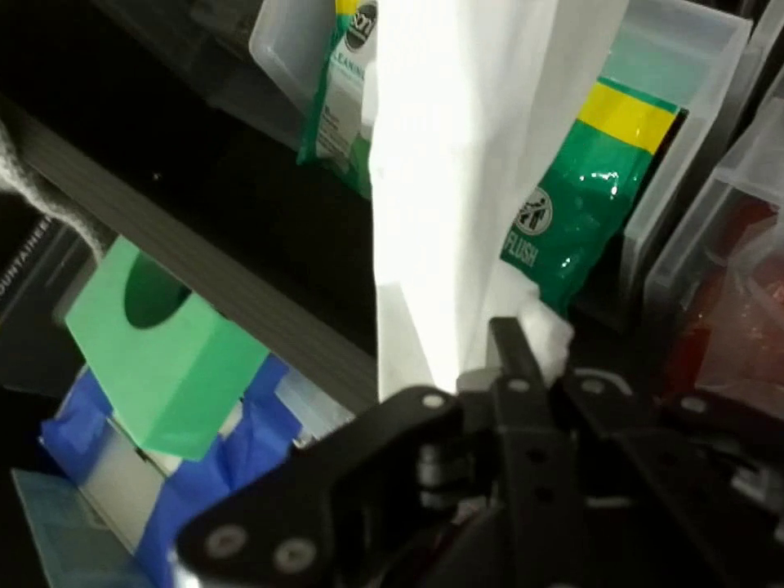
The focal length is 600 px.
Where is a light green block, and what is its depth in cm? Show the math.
Location: (175, 362)
Opposite edges: (113, 407), (199, 297)
Apparent span = sqrt((199 - 113)^2 + (407 - 297)^2) = 140 px
Real span ≈ 7.4 cm
Depth = focal length * real span / apparent span = 600 * 7.4 / 140 = 31.7 cm
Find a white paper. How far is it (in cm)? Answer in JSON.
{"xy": [487, 62], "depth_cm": 16.0}
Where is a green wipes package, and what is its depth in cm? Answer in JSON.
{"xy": [578, 207], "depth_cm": 34.8}
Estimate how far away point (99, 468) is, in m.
0.429
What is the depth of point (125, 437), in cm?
41.2
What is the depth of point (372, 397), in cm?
25.7
